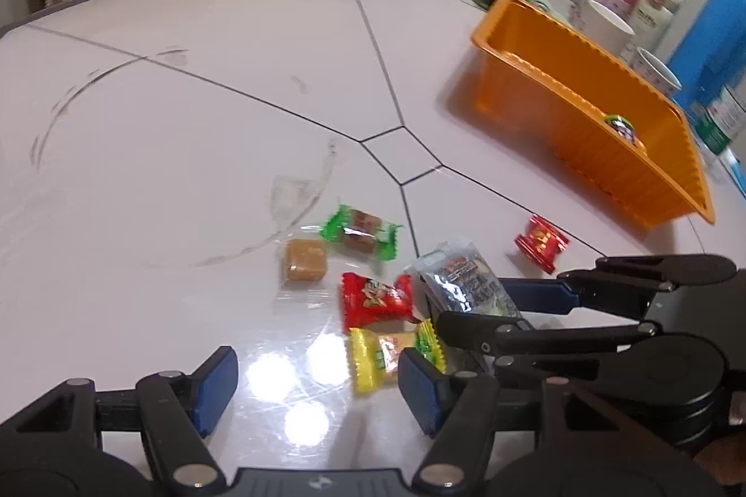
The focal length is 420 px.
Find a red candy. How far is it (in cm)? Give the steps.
Location: (369, 301)
Edges: (342, 301), (412, 297)
Size in pixels = √((412 − 342)² + (301 − 297)²) = 70 px
Actual size ≈ 3.7 cm
Depth = focal length × actual size ÷ size in pixels = 420 × 3.7 ÷ 70 = 22.2 cm
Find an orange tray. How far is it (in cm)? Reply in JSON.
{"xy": [588, 85], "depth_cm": 40.0}
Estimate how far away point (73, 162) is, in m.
0.246
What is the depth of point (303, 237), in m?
0.246
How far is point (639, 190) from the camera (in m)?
0.295
